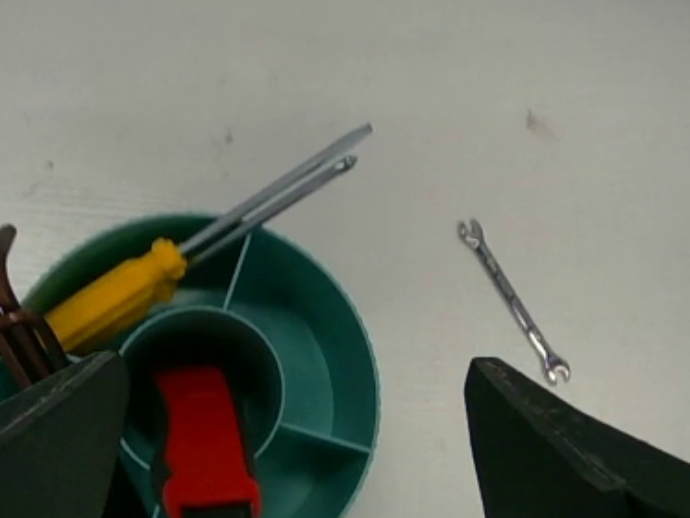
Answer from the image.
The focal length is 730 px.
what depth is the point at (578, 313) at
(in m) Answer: ~0.430 meters
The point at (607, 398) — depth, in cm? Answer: ~42.1 centimeters
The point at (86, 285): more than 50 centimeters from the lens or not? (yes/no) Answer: no
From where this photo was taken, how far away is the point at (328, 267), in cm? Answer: ~39.9 centimeters
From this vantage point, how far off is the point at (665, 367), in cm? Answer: ~43.6 centimeters
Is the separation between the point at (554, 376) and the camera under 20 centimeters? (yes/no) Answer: no
